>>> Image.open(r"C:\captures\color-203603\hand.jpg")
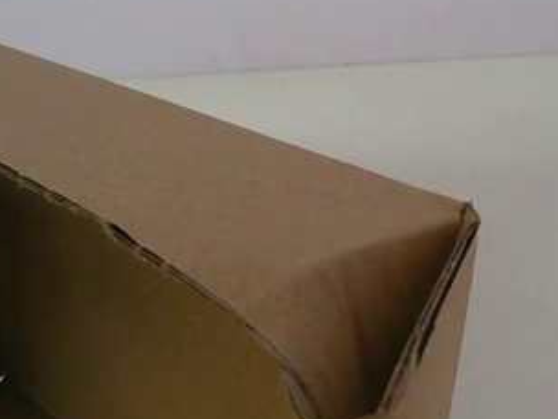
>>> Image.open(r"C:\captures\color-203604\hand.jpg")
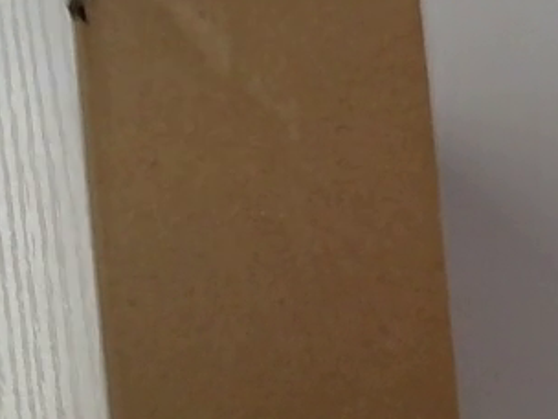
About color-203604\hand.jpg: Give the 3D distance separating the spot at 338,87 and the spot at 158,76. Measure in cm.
2.1 centimetres
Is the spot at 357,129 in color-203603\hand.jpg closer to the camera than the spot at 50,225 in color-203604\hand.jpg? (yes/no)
No
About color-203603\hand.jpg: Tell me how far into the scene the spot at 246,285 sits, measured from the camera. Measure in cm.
6.4 centimetres
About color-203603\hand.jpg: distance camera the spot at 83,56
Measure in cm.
61.3 centimetres
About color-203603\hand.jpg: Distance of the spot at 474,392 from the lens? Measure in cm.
32.7 centimetres
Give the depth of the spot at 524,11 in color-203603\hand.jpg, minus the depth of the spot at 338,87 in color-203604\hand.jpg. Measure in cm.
38.4 centimetres
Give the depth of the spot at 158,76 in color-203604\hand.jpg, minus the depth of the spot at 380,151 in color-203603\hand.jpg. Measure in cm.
-37.9 centimetres
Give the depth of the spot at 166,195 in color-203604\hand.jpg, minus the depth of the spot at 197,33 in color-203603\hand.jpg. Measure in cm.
-47.7 centimetres
